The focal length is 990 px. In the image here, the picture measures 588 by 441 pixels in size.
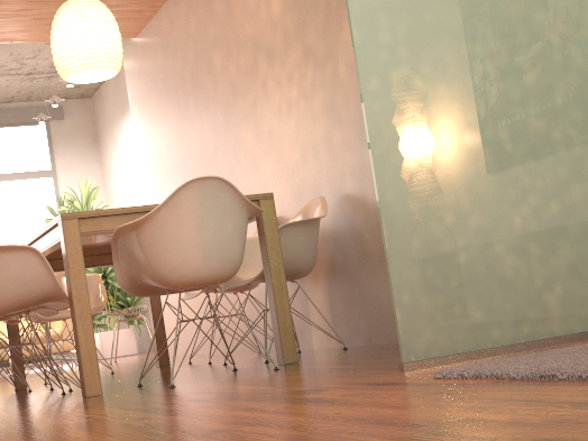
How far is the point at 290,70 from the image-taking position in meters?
6.00

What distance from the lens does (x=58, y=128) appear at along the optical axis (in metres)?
12.7

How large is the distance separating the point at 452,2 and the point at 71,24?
2.76 meters

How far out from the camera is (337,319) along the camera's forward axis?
576 cm

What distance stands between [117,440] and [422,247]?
137 centimetres

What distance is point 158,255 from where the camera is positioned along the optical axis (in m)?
4.21

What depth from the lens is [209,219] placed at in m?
4.22

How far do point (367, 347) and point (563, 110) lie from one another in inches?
77.5

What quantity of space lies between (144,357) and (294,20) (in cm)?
462

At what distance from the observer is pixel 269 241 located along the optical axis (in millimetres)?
4665

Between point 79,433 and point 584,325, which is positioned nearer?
point 79,433

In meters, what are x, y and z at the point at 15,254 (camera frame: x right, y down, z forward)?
(-1.22, 0.15, 4.24)

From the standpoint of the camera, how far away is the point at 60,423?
3.04 meters

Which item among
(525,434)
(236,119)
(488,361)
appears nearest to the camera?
(525,434)

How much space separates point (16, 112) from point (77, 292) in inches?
347

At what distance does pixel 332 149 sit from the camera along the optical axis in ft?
18.4

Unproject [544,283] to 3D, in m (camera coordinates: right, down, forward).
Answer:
(0.85, 0.22, 3.49)

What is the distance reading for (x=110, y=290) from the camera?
11.7 meters

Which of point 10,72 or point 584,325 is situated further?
point 10,72

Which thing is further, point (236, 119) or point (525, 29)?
point (236, 119)

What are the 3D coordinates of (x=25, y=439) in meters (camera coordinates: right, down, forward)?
(-0.75, 0.61, 2.67)

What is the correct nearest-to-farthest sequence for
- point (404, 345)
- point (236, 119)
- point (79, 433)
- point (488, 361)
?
point (79, 433), point (488, 361), point (404, 345), point (236, 119)

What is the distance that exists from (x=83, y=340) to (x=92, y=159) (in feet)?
29.2
